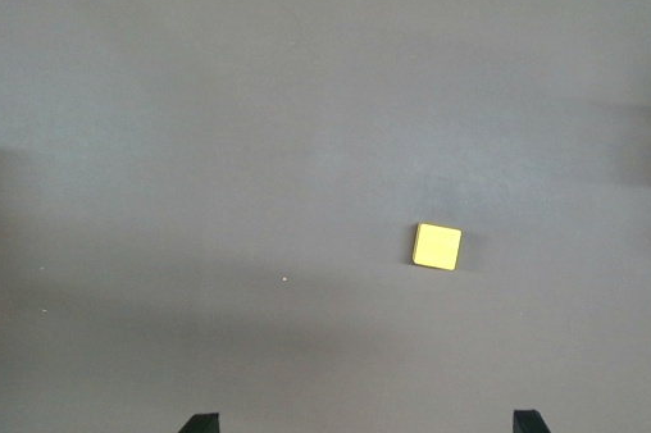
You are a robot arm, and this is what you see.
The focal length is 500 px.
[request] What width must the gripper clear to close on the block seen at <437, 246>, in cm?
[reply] 5.8cm
